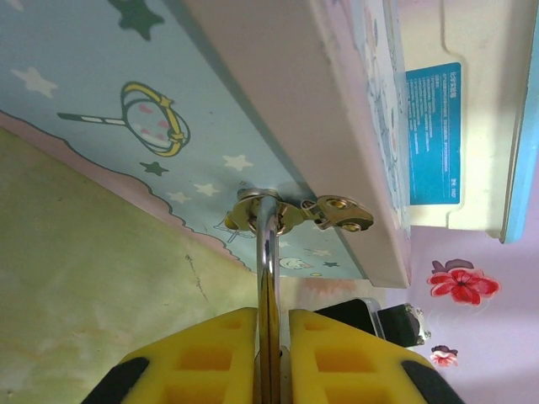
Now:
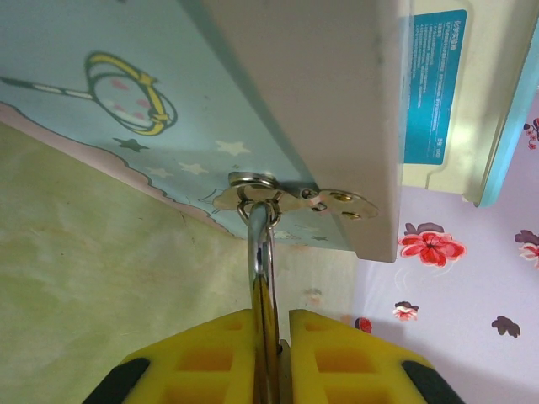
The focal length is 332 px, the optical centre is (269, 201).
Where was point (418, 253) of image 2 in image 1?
[449, 292]
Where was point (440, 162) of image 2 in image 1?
[458, 201]
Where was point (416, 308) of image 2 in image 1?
[455, 352]
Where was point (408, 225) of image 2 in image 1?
[434, 262]
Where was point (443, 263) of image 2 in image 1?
[478, 302]
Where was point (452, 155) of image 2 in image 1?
[469, 193]
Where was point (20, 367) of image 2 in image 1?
out of view
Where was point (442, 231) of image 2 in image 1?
[472, 267]
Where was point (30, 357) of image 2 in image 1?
out of view
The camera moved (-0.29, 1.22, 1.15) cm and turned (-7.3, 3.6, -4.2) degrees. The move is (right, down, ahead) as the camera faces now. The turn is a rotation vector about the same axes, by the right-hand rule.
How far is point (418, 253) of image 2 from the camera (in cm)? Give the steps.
In image 1: (449, 292)
Lens distortion: small
Corrected for the turn = (449, 292) rotated by (7.3, -3.6, 4.2) degrees = (413, 257)
Disparity in x = 413 - 418 = -5 px, too small to triangulate
Estimated depth ≈ 67.0 cm
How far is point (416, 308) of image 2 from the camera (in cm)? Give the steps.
In image 1: (455, 352)
Lens distortion: small
Corrected for the turn = (455, 352) rotated by (7.3, -3.6, 4.2) degrees = (411, 311)
Disparity in x = 411 - 416 = -5 px, too small to triangulate
Estimated depth ≈ 63.9 cm
